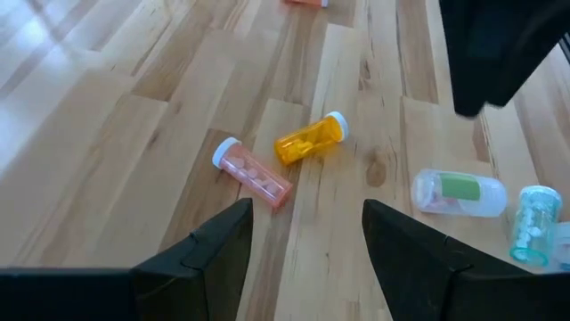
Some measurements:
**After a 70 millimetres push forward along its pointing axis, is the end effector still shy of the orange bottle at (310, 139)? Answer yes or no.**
yes

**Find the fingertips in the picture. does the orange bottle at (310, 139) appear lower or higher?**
The orange bottle at (310, 139) is higher in the picture.

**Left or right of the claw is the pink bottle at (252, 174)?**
Easy: left.

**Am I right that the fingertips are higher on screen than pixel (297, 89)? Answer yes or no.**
No.

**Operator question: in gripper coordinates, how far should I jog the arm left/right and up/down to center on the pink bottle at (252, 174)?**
The gripper should go 38 millimetres to the left and 31 millimetres down.

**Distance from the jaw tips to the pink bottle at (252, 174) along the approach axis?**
The pink bottle at (252, 174): 115 millimetres.

